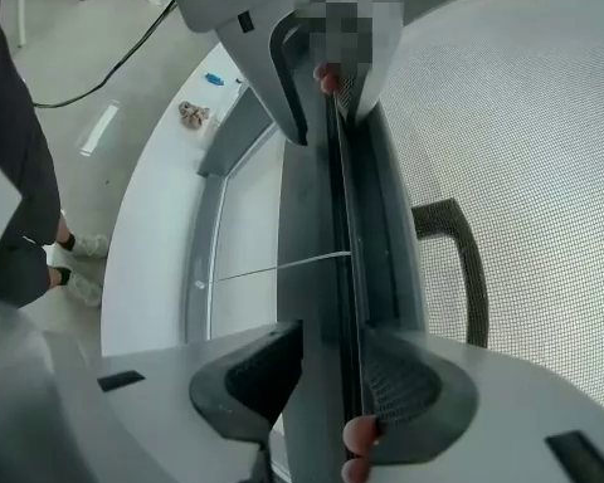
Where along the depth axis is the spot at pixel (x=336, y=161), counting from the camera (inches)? 5.1
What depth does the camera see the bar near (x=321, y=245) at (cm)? 13.1
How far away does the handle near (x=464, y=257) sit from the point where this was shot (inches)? 4.1
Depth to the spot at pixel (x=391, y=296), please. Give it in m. 0.104
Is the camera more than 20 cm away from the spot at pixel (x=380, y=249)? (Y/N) N
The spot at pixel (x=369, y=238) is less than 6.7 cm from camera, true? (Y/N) N
